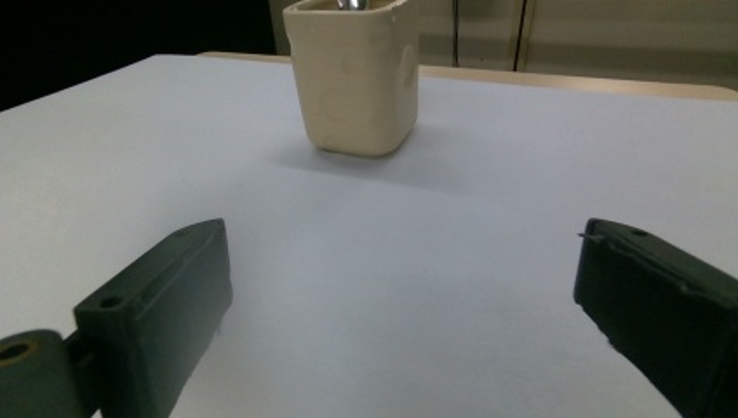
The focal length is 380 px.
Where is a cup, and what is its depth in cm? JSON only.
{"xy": [354, 47], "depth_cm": 24.7}
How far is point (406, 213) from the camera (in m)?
0.25
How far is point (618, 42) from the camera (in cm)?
123.0
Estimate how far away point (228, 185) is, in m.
0.29
